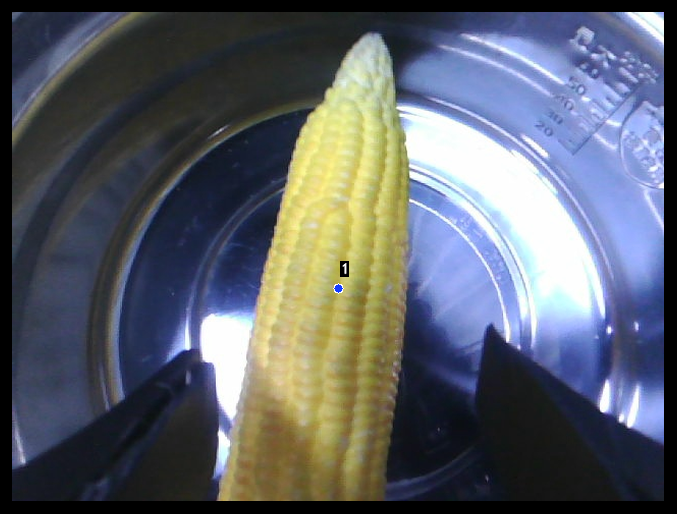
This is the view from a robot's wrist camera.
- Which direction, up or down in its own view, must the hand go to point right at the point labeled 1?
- Head up to aim at the point labeled 1.
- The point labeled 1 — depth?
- It's roughly 0.126 m from the lens.
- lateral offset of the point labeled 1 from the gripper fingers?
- Maybe 0.002 m to the left.
